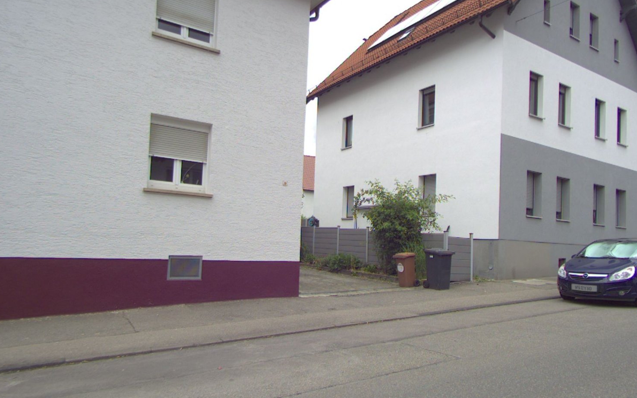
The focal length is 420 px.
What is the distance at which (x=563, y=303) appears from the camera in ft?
30.6

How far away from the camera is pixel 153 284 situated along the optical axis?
7890 millimetres

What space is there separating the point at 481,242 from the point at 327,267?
5.34 meters

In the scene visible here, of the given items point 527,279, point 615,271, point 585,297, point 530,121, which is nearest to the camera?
point 615,271

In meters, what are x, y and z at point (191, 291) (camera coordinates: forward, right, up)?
(8.29, -2.54, -1.78)

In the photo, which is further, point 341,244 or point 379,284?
point 341,244

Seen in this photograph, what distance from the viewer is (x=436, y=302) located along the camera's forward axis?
9059 millimetres

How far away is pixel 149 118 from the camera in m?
8.13

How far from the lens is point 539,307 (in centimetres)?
877

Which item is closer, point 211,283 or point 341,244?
point 211,283

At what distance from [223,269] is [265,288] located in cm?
107

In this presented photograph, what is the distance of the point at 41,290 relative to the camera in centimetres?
684

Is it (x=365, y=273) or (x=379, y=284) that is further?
(x=365, y=273)

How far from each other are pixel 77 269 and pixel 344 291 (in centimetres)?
581

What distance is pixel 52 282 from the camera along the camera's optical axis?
694 cm

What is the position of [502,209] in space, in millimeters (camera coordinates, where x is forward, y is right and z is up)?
(13854, 5823, -324)

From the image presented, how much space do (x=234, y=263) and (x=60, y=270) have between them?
3.20 m

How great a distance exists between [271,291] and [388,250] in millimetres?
5357

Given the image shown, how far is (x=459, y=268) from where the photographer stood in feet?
42.2

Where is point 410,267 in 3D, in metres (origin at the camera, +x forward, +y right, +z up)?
(11.92, 2.54, -1.84)

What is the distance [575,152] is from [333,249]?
9696 mm

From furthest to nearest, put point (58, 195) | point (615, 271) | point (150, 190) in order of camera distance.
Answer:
point (615, 271) > point (150, 190) > point (58, 195)

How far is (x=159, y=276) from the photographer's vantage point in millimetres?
7957
